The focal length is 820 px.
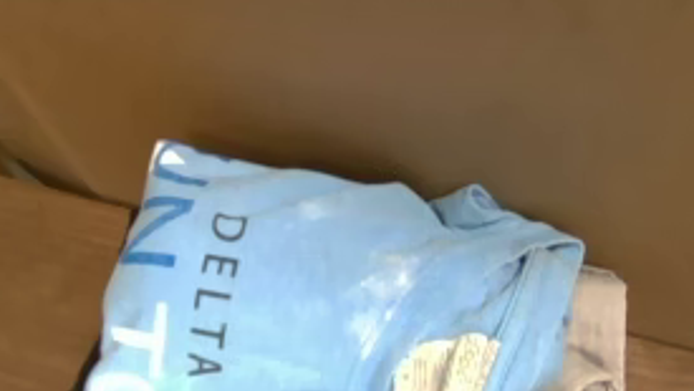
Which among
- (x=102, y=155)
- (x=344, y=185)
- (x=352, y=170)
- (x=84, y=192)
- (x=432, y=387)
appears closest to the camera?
(x=432, y=387)

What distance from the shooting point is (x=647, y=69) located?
0.952 feet

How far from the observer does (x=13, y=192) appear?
57.5cm

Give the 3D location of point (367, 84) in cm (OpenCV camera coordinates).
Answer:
(0.8, -4.6, 34.5)

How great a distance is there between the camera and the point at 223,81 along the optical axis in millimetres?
376

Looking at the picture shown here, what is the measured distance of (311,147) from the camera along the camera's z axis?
0.408 meters

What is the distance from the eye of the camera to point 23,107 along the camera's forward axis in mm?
472

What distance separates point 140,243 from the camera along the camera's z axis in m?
0.358

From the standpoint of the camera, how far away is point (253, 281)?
1.127 feet

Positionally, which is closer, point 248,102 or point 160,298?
point 160,298

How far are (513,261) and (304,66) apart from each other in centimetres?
12.2

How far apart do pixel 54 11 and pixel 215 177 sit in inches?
4.09

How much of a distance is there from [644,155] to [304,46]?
14.4 centimetres

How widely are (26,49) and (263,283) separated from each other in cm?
17.8

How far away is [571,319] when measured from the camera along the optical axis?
395 millimetres

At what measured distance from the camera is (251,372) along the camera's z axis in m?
0.335

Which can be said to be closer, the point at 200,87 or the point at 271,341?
the point at 271,341

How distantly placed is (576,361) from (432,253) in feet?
0.306

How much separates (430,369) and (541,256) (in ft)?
0.235

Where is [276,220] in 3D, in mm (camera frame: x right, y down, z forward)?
(-31, 11, 354)

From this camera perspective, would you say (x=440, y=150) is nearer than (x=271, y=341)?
No

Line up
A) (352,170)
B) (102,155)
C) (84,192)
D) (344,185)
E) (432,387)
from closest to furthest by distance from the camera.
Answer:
(432,387)
(344,185)
(352,170)
(102,155)
(84,192)

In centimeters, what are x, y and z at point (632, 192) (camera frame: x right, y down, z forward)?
(12.3, -0.1, 36.0)
